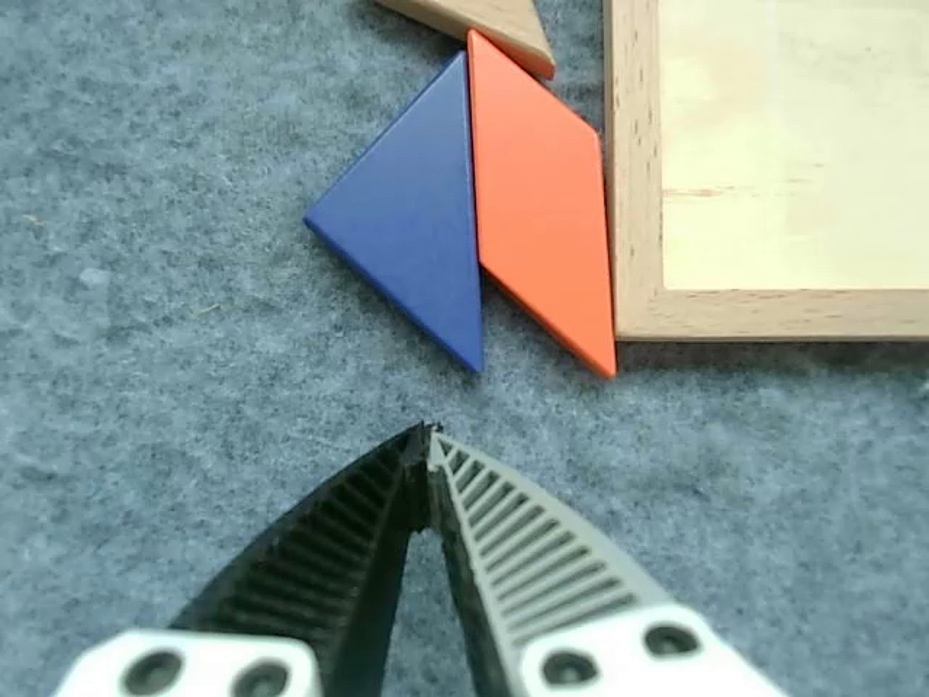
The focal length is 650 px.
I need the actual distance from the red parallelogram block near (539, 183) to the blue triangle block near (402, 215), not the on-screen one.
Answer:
2.7 cm
